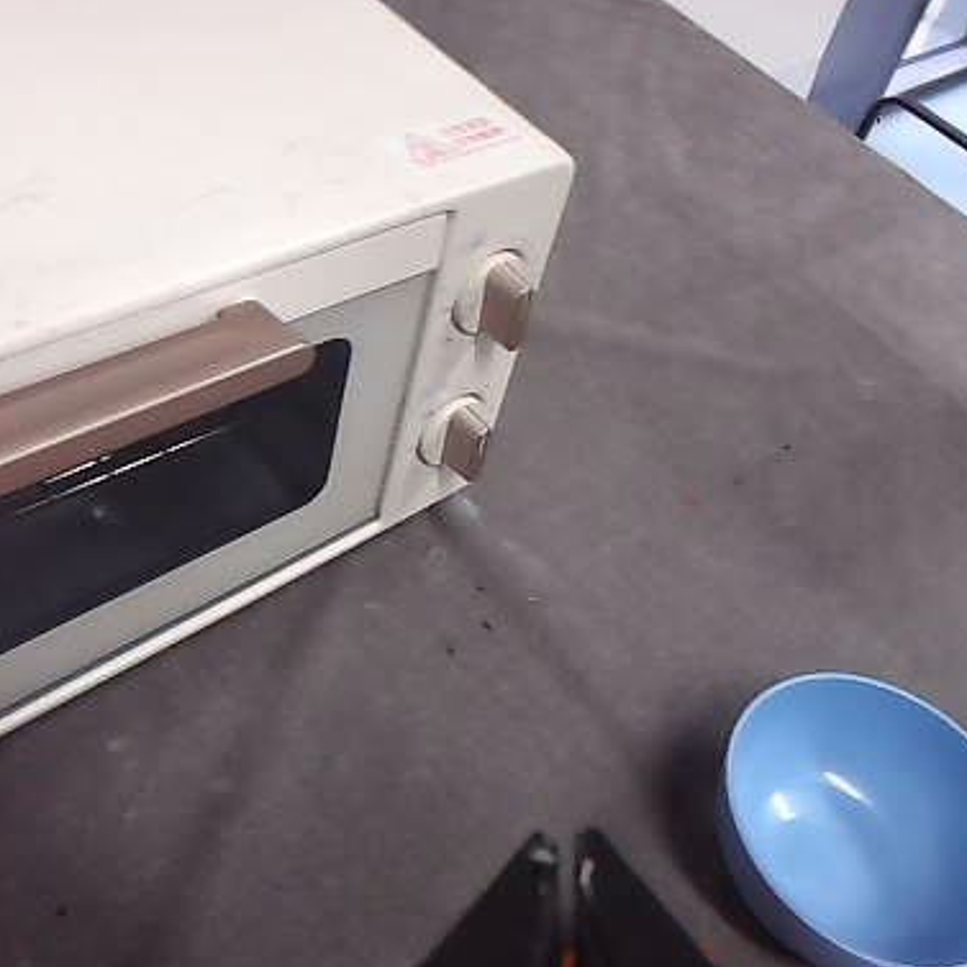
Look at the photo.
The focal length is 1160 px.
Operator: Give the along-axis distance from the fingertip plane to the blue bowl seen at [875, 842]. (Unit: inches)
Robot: That'd be 13.1 inches.
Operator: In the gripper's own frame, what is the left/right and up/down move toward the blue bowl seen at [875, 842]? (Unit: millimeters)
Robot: Shift 137 millimeters right and 217 millimeters down.
